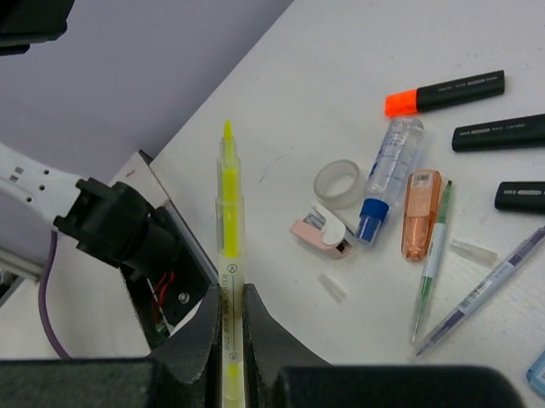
What depth would a depth sensor at the camera report for the tape roll, in inches? No need to be exact.
Answer:
16
What depth would a depth sensor at the camera report for the purple pen at (488, 288), in inches? No need to be exact.
Answer:
11
What depth would a depth sensor at the camera report for the thin yellow highlighter pen at (229, 218), in inches? No need to be exact.
Answer:
5
What depth would a depth sensor at the camera report for the orange-capped highlighter, in inches? No need to be exact.
Answer:
15
What depth would a depth sensor at the camera report for the green pen at (431, 261), in inches? No need to be exact.
Answer:
12
the orange-capped highlighter how wide
(in inches) No need to be exact.
Answer:
1
